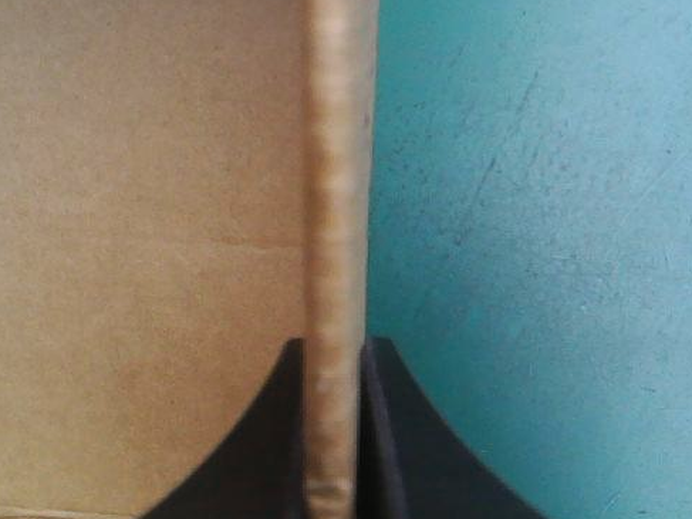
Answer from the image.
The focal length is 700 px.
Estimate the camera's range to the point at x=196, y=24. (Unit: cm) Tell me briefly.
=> The point at x=196, y=24 is at a depth of 17.1cm.
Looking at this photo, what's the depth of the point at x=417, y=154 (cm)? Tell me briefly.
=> From the lens, the point at x=417, y=154 is about 40.2cm away.
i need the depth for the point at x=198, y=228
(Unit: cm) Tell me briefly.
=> The estimated depth of the point at x=198, y=228 from the camera is 18.7cm.
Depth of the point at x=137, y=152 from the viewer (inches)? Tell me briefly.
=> The range from the camera to the point at x=137, y=152 is 7.2in.
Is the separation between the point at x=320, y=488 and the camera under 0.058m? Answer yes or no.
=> no
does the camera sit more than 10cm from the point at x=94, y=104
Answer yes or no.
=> yes
